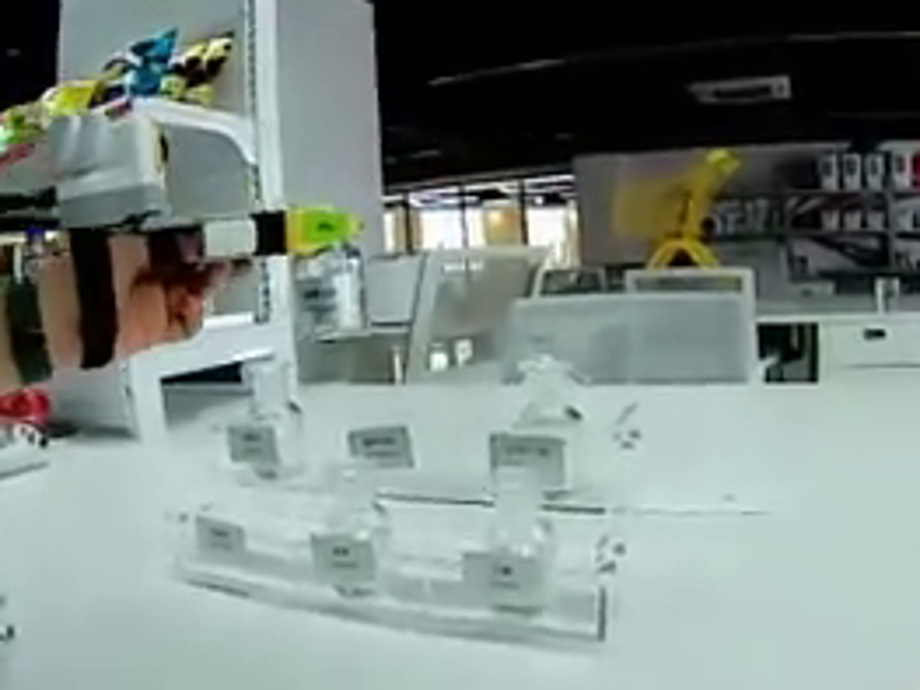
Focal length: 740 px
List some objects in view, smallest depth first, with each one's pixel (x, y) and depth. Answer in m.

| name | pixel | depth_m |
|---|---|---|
| clear glass bottle | [512, 569] | 0.430 |
| clear glass bottle | [550, 401] | 0.474 |
| clear glass bottle | [351, 548] | 0.475 |
| clear glass bottle | [264, 443] | 0.558 |
| white office chair | [694, 337] | 1.269 |
| white office chair | [466, 299] | 1.784 |
| yellow robot arm | [683, 246] | 2.675 |
| white office chair | [390, 285] | 2.974 |

